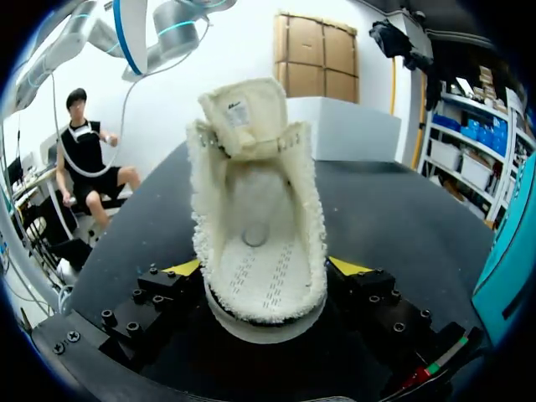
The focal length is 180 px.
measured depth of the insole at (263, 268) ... 11.4 cm.
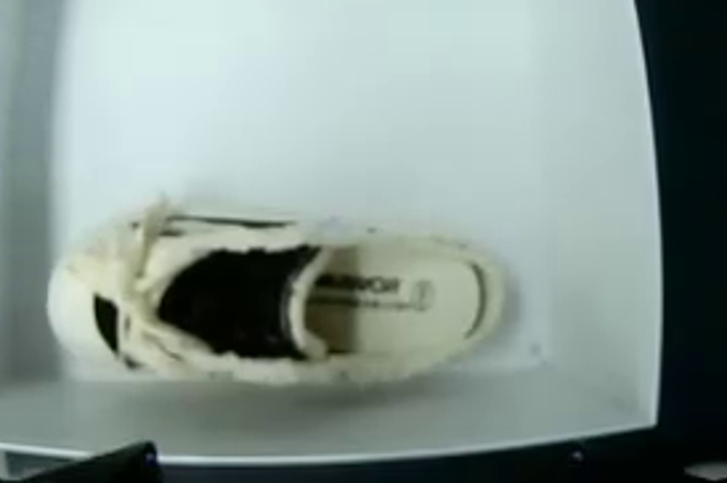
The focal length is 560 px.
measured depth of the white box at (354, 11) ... 33.9 cm.
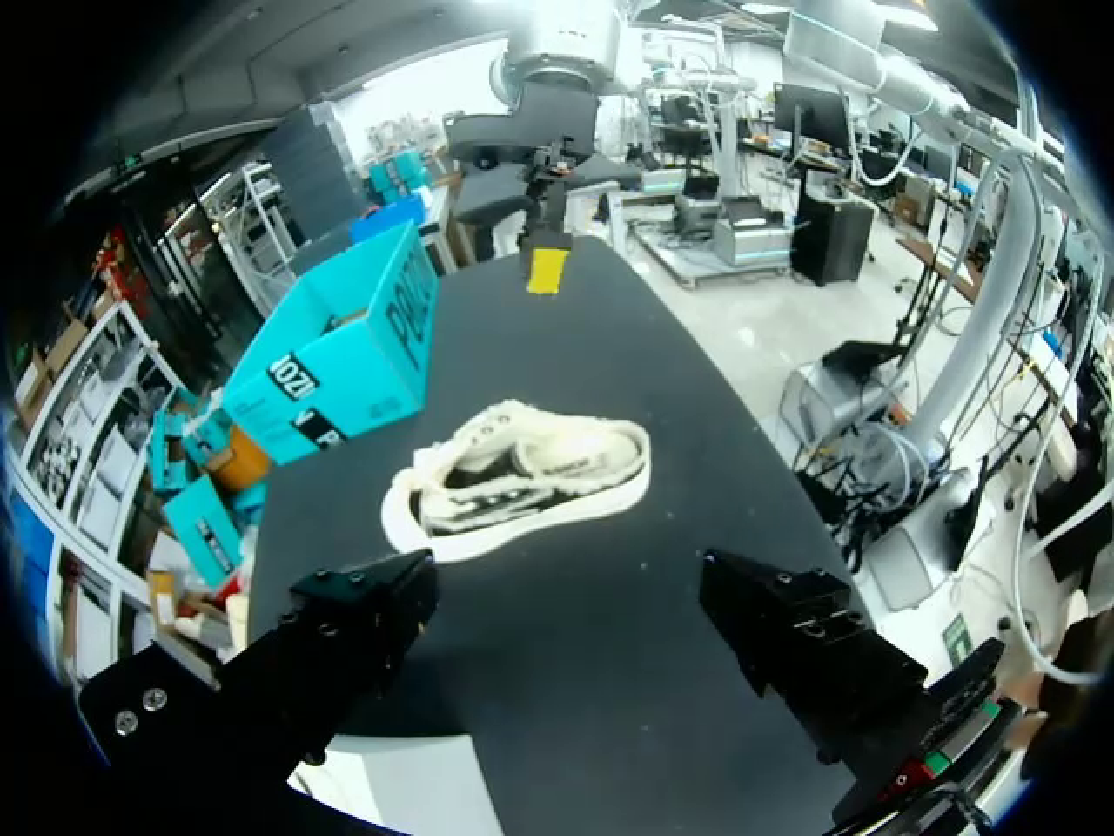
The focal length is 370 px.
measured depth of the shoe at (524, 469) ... 30.4 cm.
